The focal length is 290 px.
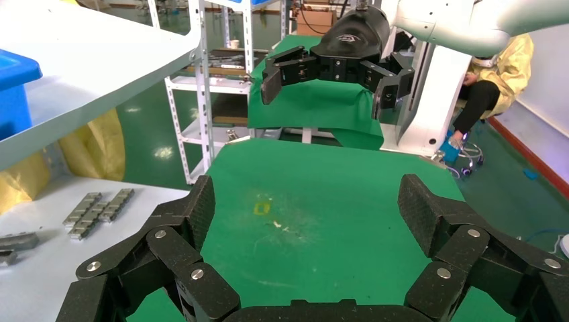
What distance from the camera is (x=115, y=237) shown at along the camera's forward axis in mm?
639

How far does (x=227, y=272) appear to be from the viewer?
1.567 ft
